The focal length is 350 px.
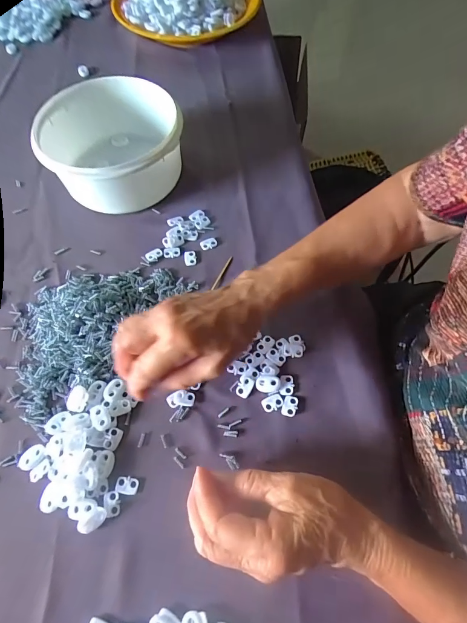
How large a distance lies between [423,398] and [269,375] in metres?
0.13

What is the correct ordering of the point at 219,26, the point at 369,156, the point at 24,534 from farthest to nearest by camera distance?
the point at 369,156 → the point at 219,26 → the point at 24,534

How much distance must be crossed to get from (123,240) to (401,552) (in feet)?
1.24

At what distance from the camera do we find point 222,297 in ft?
0.90

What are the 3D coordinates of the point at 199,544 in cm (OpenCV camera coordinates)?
(-2.3, 15.9, 23.9)

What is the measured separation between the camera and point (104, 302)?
0.34 meters

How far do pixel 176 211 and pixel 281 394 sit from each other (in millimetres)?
249

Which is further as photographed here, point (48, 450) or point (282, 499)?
point (48, 450)

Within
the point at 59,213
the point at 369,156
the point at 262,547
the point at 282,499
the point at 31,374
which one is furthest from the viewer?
the point at 369,156

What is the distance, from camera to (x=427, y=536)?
0.877 feet

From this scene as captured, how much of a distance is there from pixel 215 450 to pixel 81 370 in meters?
0.15

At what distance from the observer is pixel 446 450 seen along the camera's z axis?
0.26 metres

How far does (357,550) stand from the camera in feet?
0.75

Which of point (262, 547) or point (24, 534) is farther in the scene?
point (24, 534)

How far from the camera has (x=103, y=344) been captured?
0.34 metres

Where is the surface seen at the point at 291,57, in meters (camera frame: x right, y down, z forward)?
(0.157, -0.683, 0.940)

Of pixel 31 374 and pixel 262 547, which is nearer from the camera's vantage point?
pixel 262 547

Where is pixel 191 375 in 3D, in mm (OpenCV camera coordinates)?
(-33, 50, 273)

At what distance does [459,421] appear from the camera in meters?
0.24

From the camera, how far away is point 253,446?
30.4 cm

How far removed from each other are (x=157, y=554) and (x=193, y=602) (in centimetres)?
4.1

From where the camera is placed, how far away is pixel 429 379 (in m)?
0.28

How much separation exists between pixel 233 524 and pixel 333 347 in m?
0.18
